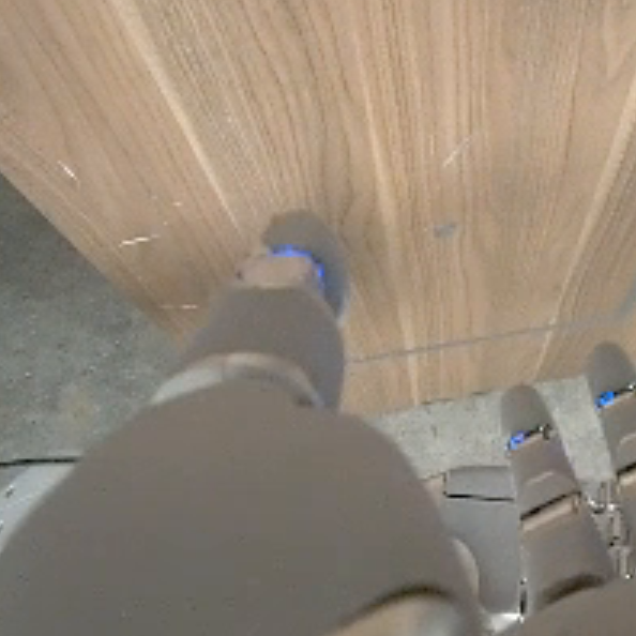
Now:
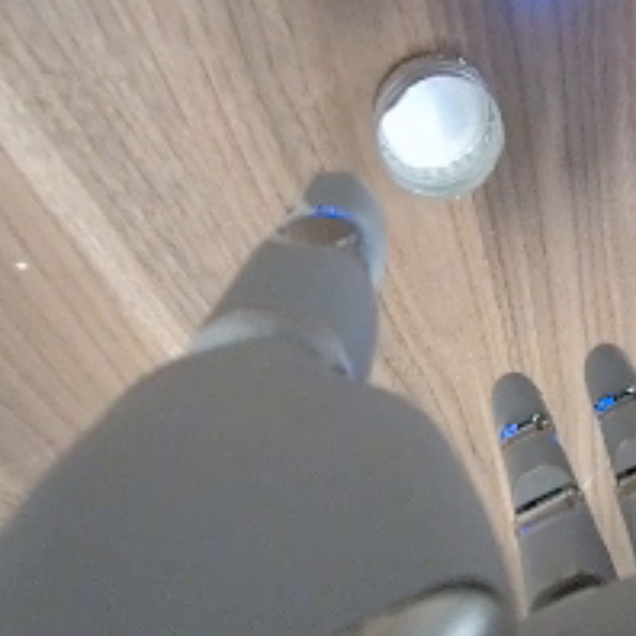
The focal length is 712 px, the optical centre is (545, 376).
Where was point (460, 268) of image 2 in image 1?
out of view
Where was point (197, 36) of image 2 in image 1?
out of view
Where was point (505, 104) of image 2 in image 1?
out of view
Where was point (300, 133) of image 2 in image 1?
out of view
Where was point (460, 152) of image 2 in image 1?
out of view
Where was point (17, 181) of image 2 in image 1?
out of view
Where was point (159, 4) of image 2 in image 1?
out of view
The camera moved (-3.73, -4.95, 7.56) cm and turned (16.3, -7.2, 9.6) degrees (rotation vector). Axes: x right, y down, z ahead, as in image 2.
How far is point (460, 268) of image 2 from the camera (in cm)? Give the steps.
In image 1: out of view, so can't triangulate
Estimated depth ~ 26.8 cm
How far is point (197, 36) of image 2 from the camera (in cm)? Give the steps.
In image 1: out of view, so can't triangulate
Estimated depth ~ 17.9 cm
